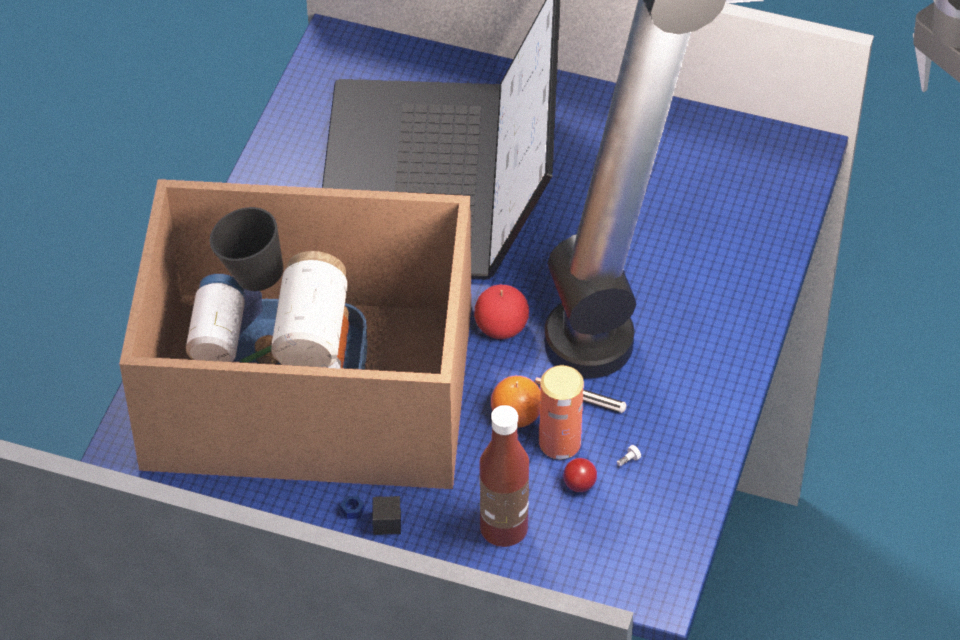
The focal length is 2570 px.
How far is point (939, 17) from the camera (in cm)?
307.2
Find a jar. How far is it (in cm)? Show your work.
Position in the image: (310, 311)
Edges: (302, 365), (318, 251)
Size in the image = √((318 - 302)² + (365 - 251)²) = 115 px
Real size ≈ 14.8 cm
Distance = focal length × real size / size in the image = 2570 × 14.8 / 115 = 330.7 cm
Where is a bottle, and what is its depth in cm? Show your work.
Position in the image: (504, 483)
Edges: (480, 476), (528, 476)
Size in the image = 528 - 480 = 48 px
Real size ≈ 5.8 cm
Distance = focal length × real size / size in the image = 2570 × 5.8 / 48 = 310.5 cm
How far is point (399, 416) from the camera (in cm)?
313.6
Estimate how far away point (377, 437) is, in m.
3.173
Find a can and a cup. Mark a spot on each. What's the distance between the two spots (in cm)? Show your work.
Can: pixel (561, 412), depth ≈ 319.4 cm
Cup: pixel (249, 247), depth ≈ 328.9 cm
Gap across the image ≈ 44.7 cm
Depth gap = 328.9 - 319.4 = 9.5 cm
Total distance = √(gap across the image² + depth gap²) = √(44.7² + 9.5²) = 45.7 cm
